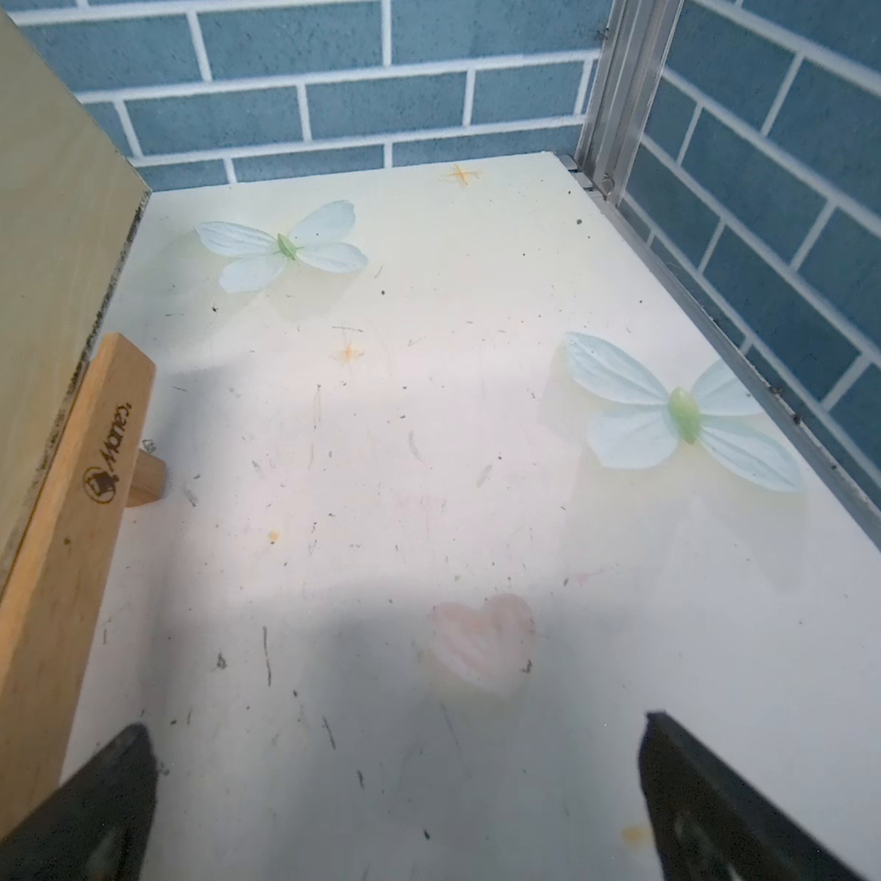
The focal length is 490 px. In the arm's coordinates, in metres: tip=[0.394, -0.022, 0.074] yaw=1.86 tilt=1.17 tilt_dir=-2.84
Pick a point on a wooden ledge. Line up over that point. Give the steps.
Wooden ledge: at (40, 595)
Where the gripper would land: (392, 796)
Error right in the picture: about -0.085 m
Error up in the picture: about 0.030 m
Picture right, in the arm's axes = (cos(yaw), sin(yaw)) = (cos(1.86), sin(1.86)) = (-0.285, 0.958)
Picture up, in the arm's axes = (-sin(yaw), cos(yaw)) = (-0.958, -0.285)
Move = error right * picture right + error up * picture up = -0.085 * (-0.285, 0.958) + 0.030 * (-0.958, -0.285) = (-0.005, -0.090) m
New position = tip + move = (0.394, -0.022) + (-0.005, -0.090) = (0.389, -0.112) m
Distance to move = sqrt((-0.005)^2 + (-0.090)^2) = 0.090 m
Lined up before the move (within 0.02 m)? 0.090 >= 0.02, so no
